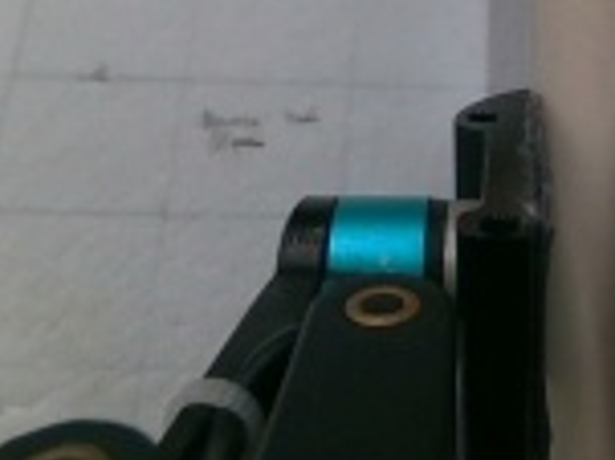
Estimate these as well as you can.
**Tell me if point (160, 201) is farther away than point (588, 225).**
yes

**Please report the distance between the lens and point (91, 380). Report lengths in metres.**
The camera depth at point (91, 380) is 0.119 m.

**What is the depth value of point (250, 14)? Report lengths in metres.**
The distance between the lens and point (250, 14) is 0.131 m.

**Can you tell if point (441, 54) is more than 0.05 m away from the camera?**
yes

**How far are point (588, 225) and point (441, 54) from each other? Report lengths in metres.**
distance from point (588, 225) to point (441, 54) is roughly 0.043 m

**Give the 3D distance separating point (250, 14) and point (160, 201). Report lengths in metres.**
A string stretched from point (250, 14) to point (160, 201) would measure 0.030 m.

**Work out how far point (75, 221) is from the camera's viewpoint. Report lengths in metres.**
Relative to the camera, point (75, 221) sits at a depth of 0.125 m.

